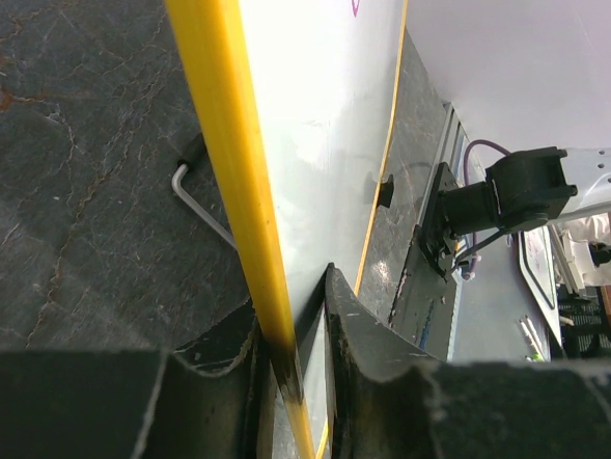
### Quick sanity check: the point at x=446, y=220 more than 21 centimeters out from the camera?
Yep

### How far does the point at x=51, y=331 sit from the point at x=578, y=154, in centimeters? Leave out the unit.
51.7

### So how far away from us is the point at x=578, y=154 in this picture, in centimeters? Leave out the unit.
45.2

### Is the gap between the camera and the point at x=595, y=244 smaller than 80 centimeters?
Nope

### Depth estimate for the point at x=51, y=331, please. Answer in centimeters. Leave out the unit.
16.6

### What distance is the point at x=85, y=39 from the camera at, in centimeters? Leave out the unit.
21.0

